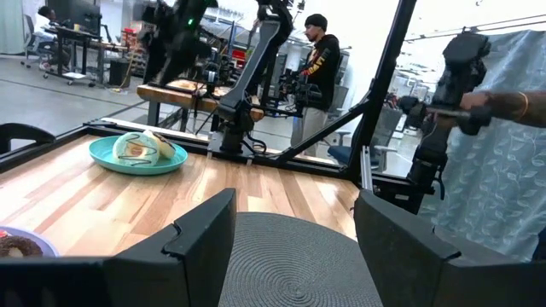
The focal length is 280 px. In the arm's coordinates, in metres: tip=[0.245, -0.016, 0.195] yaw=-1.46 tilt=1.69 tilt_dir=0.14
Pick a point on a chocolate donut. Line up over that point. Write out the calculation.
Chocolate donut: pixel (18, 246)
Where the gripper would land: below the picture
Error right in the picture ≈ -0.257 m
Error up in the picture ≈ 0.160 m
Picture right, in the arm's axes = (cos(yaw), sin(yaw)) = (cos(-1.46), sin(-1.46)) = (0.111, -0.994)
Picture up, in the arm's axes = (-sin(yaw), cos(yaw)) = (0.994, 0.111)
Move = error right * picture right + error up * picture up = -0.257 * (0.111, -0.994) + 0.160 * (0.994, 0.111) = (0.131, 0.273) m
Target = tip + move = (0.245, -0.016) + (0.131, 0.273) = (0.376, 0.257) m
Length of the move = sqrt(0.131^2 + 0.273^2) = 0.303 m
Lined up before the move (within 0.02 m)? 0.303 >= 0.02, so no
